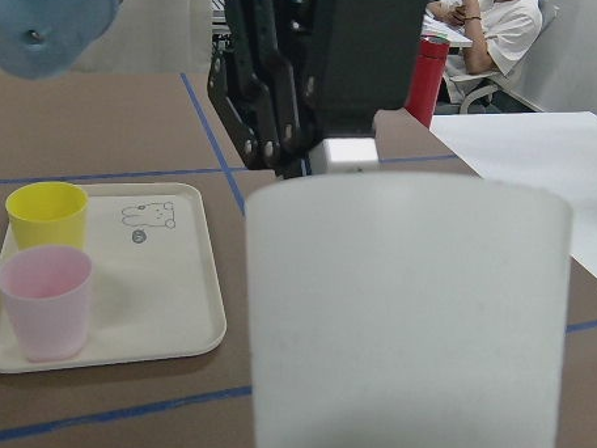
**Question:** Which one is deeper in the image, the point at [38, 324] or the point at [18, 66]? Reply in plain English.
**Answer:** The point at [38, 324], by depth.

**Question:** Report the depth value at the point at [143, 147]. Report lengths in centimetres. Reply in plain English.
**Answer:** Somewhere near 91.5 centimetres.

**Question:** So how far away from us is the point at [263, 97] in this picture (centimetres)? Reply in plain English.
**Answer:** I'd estimate 19.8 centimetres.

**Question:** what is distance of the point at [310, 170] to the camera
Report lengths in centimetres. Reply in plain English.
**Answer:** I'd say 18.0 centimetres.

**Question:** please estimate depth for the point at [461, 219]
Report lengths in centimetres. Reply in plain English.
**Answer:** It's about 13.1 centimetres away.

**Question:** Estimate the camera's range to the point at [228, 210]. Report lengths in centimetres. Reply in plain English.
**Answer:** It's roughly 79.8 centimetres from the lens.

